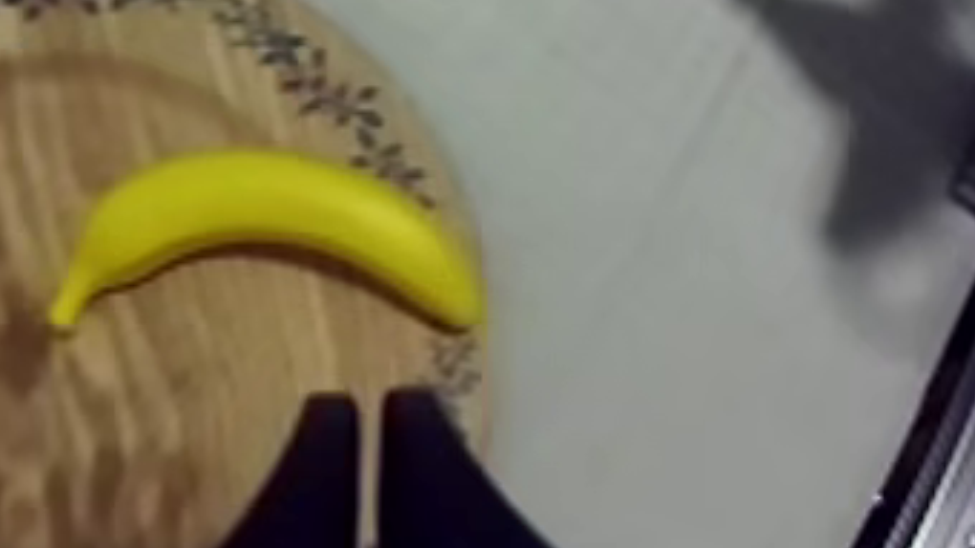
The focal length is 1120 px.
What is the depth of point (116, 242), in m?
0.392
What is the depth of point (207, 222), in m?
0.397
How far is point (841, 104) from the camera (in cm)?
45.8
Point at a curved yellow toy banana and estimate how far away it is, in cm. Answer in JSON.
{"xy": [219, 199], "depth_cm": 39.7}
